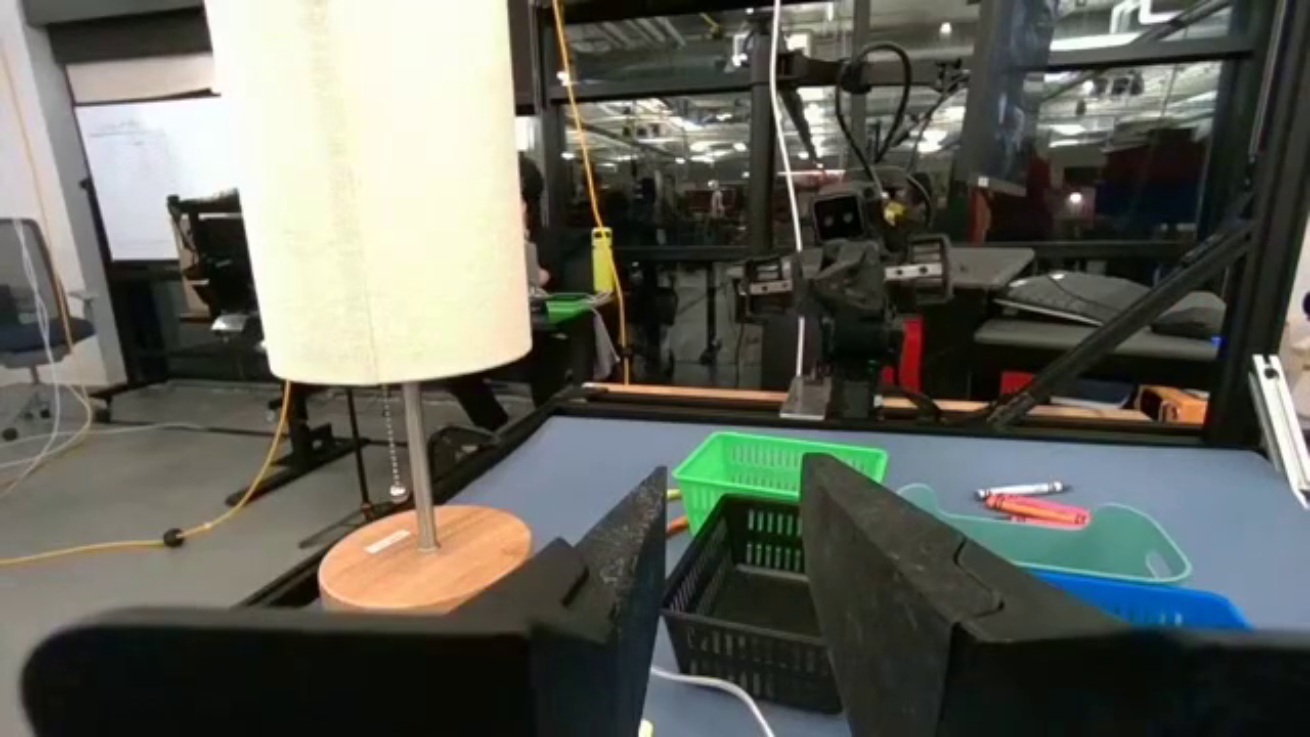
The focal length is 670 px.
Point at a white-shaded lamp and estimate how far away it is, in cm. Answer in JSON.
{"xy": [379, 187], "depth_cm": 33.1}
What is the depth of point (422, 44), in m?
0.33
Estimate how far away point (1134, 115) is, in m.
3.16
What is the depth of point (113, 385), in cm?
388.9
